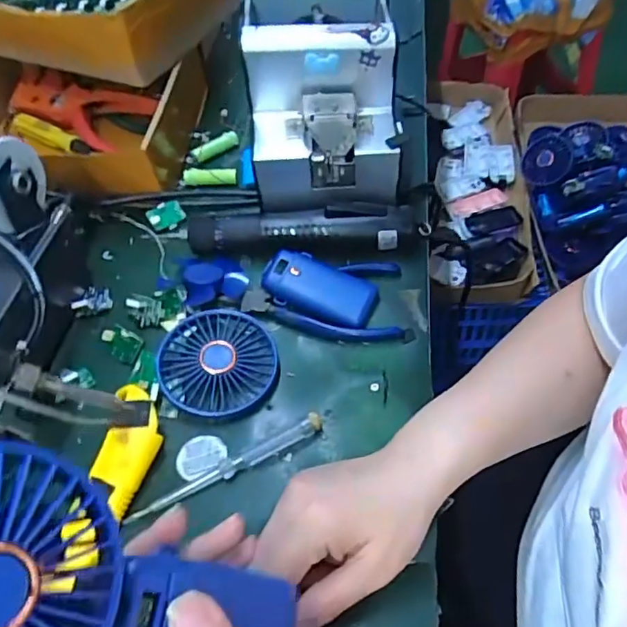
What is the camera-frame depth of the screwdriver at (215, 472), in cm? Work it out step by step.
Edge pixels: (124, 524), (322, 418)
Real span parallel to the image plane ≈ 15.5 cm
Span in pixels = √((322 − 124)² + (524 − 418)²) = 225 px
Focal length ≈ 550 px
Depth = focal length × real span ÷ span in pixels = 550 × 15.5 ÷ 225 = 37.9 cm
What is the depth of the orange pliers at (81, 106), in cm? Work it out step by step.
Edge pixels: (19, 79), (153, 115)
Real span parallel to the image plane ≈ 14.3 cm
Span in pixels = √((153 − 19)² + (115 − 79)²) = 139 px
Depth = focal length × real span ÷ span in pixels = 550 × 14.3 ÷ 139 = 56.6 cm
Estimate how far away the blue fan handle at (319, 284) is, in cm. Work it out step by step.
Edge pixels: (265, 267), (372, 313)
Real span parallel to the image plane ≈ 9.7 cm
Span in pixels = √((372 − 265)² + (313 − 267)²) = 116 px
Depth = focal length × real span ÷ span in pixels = 550 × 9.7 ÷ 116 = 46.0 cm
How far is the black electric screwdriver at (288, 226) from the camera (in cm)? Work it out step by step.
Edge pixels: (186, 237), (418, 226)
Real span parallel to the image plane ≈ 20.1 cm
Span in pixels = √((418 − 186)² + (237 − 226)²) = 232 px
Depth = focal length × real span ÷ span in pixels = 550 × 20.1 ÷ 232 = 47.7 cm
